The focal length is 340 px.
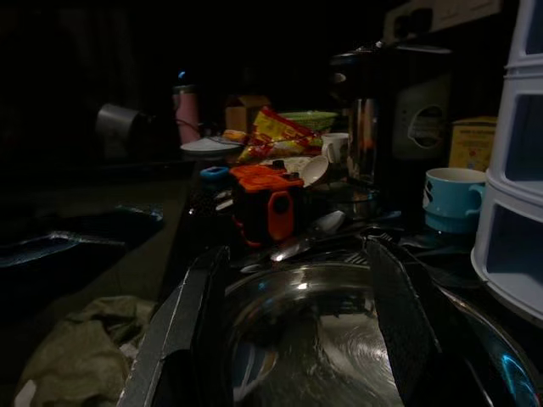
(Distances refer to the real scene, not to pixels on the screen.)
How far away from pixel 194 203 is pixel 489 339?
0.458 meters

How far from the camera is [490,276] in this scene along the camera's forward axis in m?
0.336

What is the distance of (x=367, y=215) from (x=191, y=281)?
0.457m

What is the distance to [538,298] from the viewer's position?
0.968 feet

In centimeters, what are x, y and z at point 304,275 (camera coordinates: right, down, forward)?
(3.0, 6.8, 29.7)

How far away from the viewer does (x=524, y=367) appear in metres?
0.197

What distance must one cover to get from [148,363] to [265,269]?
279 mm

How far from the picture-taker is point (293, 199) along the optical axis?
437 millimetres

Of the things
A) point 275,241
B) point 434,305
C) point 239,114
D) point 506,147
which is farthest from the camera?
point 239,114

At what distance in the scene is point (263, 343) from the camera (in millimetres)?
241

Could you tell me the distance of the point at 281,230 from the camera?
43.7 cm

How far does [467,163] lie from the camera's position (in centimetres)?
50.8

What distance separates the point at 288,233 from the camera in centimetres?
44.4

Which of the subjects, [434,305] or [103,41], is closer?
[434,305]

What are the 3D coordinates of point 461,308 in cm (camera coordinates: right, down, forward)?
(14.0, 8.1, 24.7)

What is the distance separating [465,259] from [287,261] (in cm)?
20.5

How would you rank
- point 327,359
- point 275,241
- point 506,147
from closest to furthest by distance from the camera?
point 327,359, point 506,147, point 275,241

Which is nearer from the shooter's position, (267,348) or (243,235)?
(267,348)

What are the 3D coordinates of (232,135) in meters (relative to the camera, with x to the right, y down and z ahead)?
(-0.101, -0.172, 0.954)

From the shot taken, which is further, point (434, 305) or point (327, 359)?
point (327, 359)

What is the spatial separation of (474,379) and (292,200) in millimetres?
377

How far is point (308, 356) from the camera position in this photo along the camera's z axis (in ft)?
0.750

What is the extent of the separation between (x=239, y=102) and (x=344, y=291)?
0.848 metres
